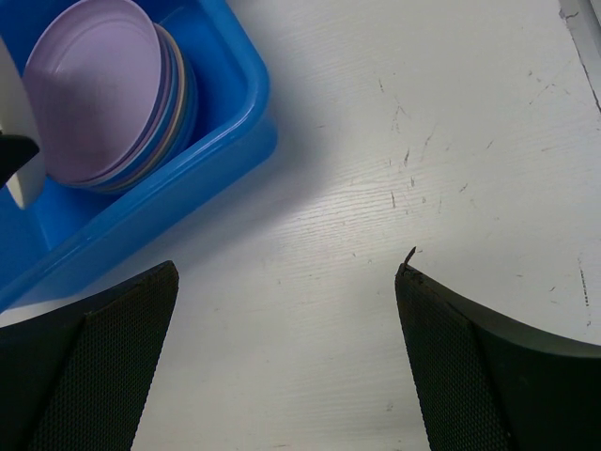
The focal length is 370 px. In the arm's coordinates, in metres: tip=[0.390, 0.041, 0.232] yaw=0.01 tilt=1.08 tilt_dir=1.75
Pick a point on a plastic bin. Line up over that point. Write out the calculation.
Plastic bin: at (66, 216)
Going straight down, the gripper lands at: (362, 284)
Offset right in the picture: about -0.375 m
Offset up in the picture: about 0.085 m
Picture right, in the arm's axes = (cos(yaw), sin(yaw)) = (cos(0.01), sin(0.01)) = (1.000, 0.010)
Picture up, in the arm's axes = (-sin(yaw), cos(yaw)) = (-0.010, 1.000)
Move = offset right * picture right + offset up * picture up = -0.375 * (1.000, 0.010) + 0.085 * (-0.010, 1.000) = (-0.376, 0.081) m
Target = tip + move = (0.390, 0.041) + (-0.376, 0.081) = (0.014, 0.122) m
Length of the move = sqrt((-0.376)^2 + 0.081^2) = 0.385 m
Already lined up (within 0.02 m)? 0.385 >= 0.02, so no
